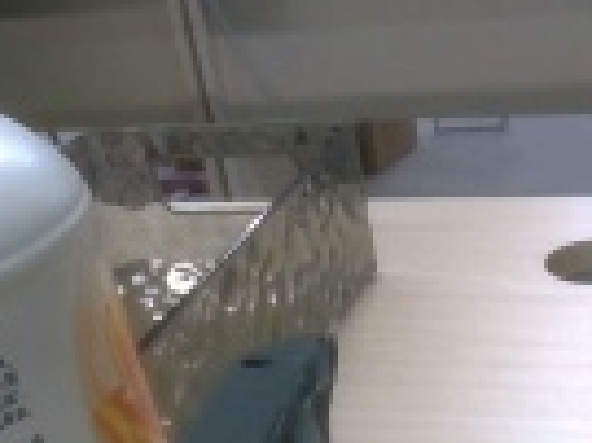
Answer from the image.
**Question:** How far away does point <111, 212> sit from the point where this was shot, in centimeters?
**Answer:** 53.4

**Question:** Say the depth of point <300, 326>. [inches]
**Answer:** 15.7

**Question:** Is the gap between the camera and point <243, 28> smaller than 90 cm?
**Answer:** No.

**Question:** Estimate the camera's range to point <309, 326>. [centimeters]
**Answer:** 40.6

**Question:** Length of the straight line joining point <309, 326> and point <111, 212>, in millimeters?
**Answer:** 170

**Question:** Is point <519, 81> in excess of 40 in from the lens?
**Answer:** Yes.

